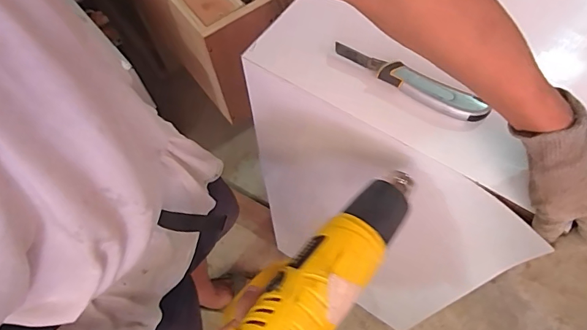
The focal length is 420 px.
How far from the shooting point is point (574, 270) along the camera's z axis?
1228 millimetres

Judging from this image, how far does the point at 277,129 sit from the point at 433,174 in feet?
0.83

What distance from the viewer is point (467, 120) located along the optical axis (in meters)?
0.50

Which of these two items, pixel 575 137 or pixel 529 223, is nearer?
pixel 575 137

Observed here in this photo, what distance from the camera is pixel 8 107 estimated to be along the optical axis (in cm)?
23.0

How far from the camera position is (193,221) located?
0.52 m

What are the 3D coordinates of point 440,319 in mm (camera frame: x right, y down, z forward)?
(413, 432, 1179)

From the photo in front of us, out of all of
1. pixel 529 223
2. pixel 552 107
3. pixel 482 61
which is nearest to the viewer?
pixel 482 61

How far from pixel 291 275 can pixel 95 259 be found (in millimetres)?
176

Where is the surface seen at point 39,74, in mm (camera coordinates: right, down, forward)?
(-143, -51, 237)

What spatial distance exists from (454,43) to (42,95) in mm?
283

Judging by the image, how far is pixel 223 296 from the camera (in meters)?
1.18

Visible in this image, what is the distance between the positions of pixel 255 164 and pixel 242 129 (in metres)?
0.14

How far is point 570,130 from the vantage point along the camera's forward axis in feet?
1.20

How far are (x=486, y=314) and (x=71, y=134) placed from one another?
1.23 meters

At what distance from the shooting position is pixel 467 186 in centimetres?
47.1

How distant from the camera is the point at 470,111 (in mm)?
489

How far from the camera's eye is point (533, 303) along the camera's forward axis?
1.19 metres

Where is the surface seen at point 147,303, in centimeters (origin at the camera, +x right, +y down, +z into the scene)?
(-19.3, 18.5, 55.9)

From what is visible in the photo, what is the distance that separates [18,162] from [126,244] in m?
0.17

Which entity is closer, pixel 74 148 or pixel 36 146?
pixel 36 146

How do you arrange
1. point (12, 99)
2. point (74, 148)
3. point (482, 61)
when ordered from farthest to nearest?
point (482, 61) > point (74, 148) > point (12, 99)

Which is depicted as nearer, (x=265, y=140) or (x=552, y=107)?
(x=552, y=107)
